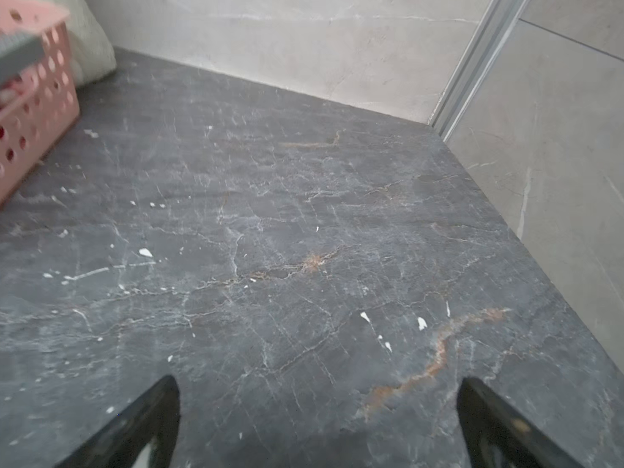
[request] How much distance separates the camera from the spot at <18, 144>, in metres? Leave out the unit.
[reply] 0.202
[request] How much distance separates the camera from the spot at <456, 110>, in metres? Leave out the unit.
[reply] 0.508
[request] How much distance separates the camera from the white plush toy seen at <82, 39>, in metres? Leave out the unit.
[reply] 0.276
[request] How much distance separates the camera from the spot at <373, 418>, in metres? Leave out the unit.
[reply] 0.167
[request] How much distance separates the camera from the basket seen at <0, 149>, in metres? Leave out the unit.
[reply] 0.186
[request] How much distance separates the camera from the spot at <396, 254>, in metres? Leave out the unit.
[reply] 0.263
